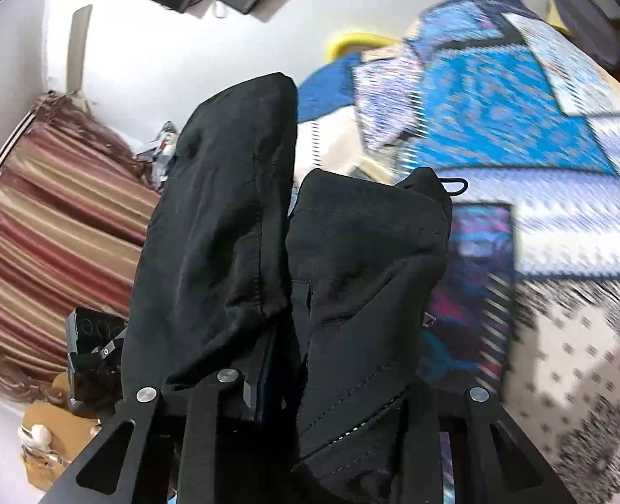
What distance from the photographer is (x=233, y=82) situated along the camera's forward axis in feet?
4.255

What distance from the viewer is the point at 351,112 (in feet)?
1.521

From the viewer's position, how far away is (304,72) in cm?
118.8

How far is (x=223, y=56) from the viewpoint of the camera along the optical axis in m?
1.130

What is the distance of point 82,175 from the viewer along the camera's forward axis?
1.403m

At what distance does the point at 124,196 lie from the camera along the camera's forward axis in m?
1.578

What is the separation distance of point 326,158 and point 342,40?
94.4 centimetres

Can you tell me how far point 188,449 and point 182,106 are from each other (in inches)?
77.29

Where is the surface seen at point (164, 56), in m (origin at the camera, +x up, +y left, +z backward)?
(1.189, 0.861, -1.104)

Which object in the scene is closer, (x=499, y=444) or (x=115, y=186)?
(x=499, y=444)

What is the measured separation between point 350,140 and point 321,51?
3.250 feet

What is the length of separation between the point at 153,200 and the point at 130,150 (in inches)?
23.90

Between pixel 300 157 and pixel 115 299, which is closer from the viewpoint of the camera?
pixel 300 157

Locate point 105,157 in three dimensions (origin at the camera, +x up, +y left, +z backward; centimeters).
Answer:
(76.0, 160.6, -155.7)

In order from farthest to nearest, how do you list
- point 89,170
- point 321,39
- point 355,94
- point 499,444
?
point 89,170 > point 321,39 > point 355,94 > point 499,444

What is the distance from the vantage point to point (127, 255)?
153.7 centimetres

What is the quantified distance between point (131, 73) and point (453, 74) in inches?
76.38

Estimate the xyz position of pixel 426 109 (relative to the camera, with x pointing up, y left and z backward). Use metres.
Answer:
(0.193, -0.157, -0.300)

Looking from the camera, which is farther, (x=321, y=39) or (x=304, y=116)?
(x=321, y=39)

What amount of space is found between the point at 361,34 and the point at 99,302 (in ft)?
7.194

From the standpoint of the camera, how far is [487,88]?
23.3 centimetres

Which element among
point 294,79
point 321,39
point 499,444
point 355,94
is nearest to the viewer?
point 499,444

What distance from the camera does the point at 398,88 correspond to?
36.8 cm
